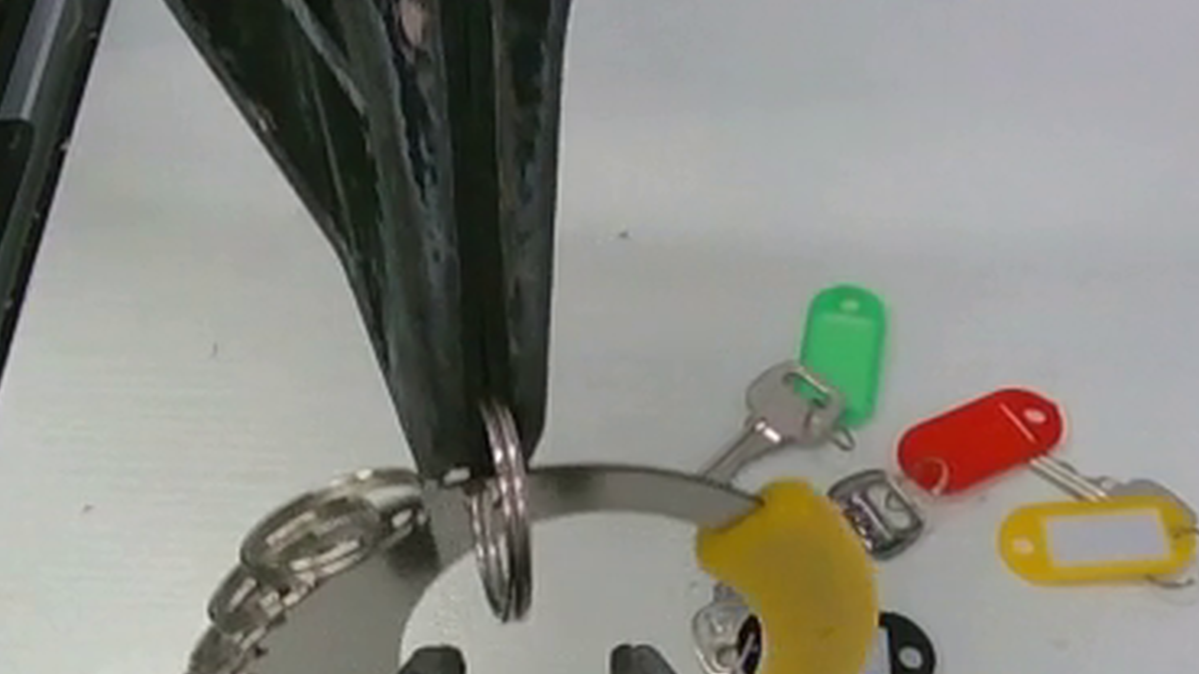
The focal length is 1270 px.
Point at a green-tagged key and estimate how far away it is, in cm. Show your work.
Position in the image: (847, 319)
Endpoints: (800, 348), (883, 361)
Size in pixels = sqrt((883 - 800)**2 + (361 - 348)**2) = 84 px
True size ~ 2.3 cm
Distance from the camera = focal length * true size / size in pixels = 1270 * 2.3 / 84 = 34.8 cm
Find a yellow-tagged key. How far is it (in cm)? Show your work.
Position in the image: (1077, 539)
Endpoints: (999, 548), (1193, 533)
Size in pixels = sqrt((1193 - 999)**2 + (548 - 533)**2) = 195 px
True size ~ 4.9 cm
Distance from the camera = focal length * true size / size in pixels = 1270 * 4.9 / 195 = 31.9 cm
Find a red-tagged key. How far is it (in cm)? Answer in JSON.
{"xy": [977, 442], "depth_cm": 33.3}
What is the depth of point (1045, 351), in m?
0.350
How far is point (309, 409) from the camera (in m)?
0.345
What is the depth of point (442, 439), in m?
0.123
